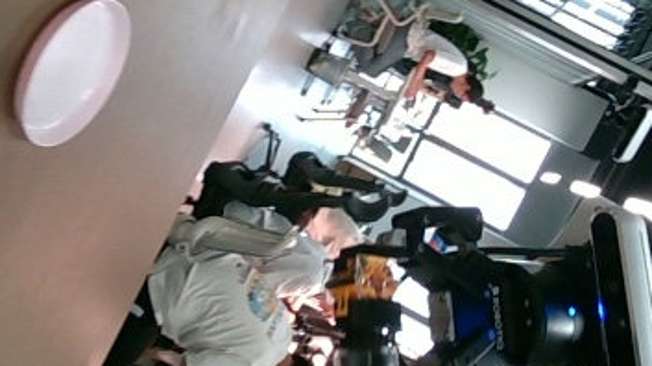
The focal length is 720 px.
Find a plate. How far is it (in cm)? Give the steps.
Pixel: (72, 67)
Edges: (30, 141), (111, 0)
Span in the image = sqrt((111 - 30)^2 + (141 - 0)^2) = 163 px
Real span ≈ 18.1 cm
Distance = focal length * real span / span in the image = 720 * 18.1 / 163 = 80.0 cm
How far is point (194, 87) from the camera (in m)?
1.224
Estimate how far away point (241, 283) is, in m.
2.424
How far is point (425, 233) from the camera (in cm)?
50.8
